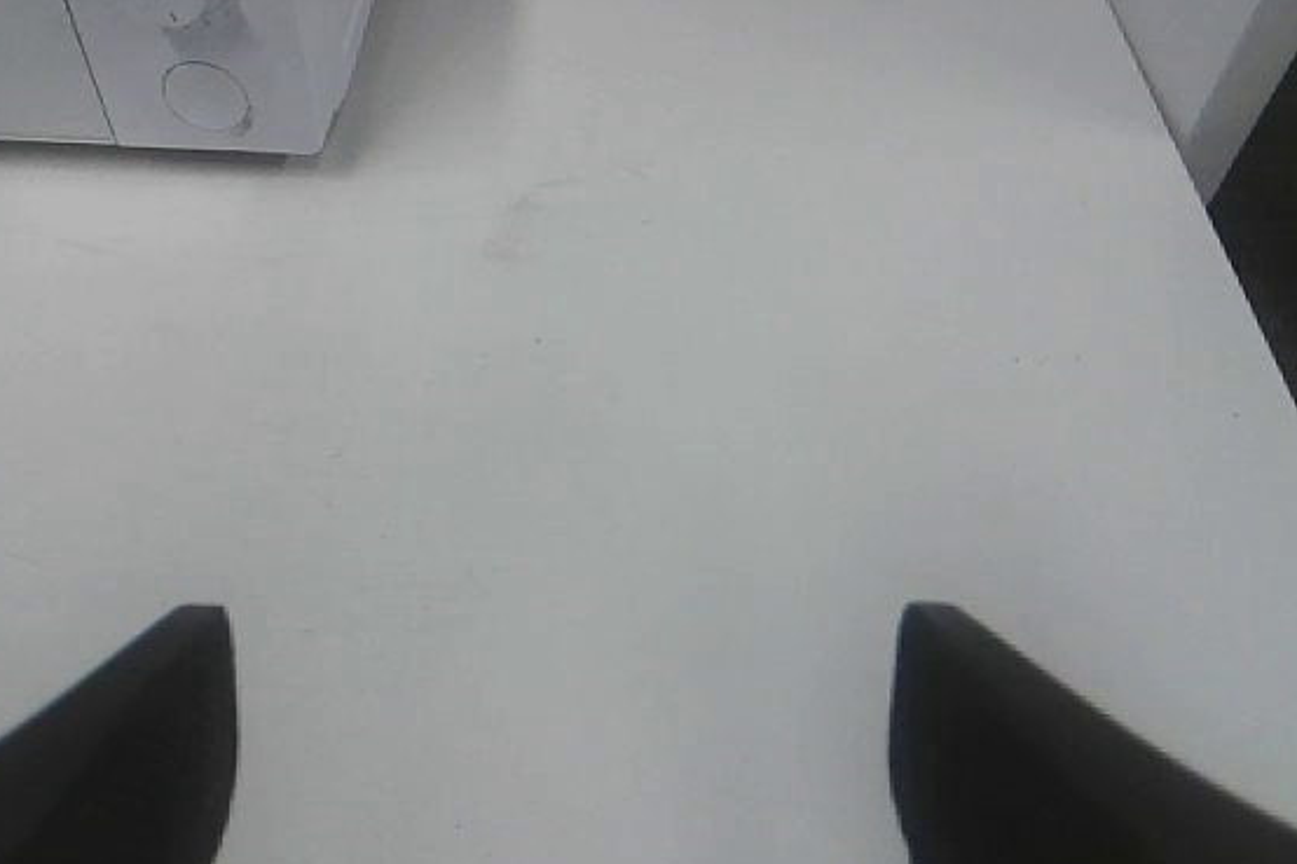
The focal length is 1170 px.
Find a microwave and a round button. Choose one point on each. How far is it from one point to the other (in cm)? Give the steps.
Microwave: pixel (162, 5), depth ~ 44.8 cm
Round button: pixel (204, 97), depth ~ 49.9 cm
Offset across the image ~ 2.2 cm
Depth offset = 49.9 - 44.8 = 5.1 cm
Total distance = sqrt(offset across the image**2 + depth offset**2) = sqrt(2.2**2 + 5.1**2) = 5.6 cm
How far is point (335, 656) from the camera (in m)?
0.383
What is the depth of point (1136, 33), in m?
0.620
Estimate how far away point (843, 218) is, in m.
0.522
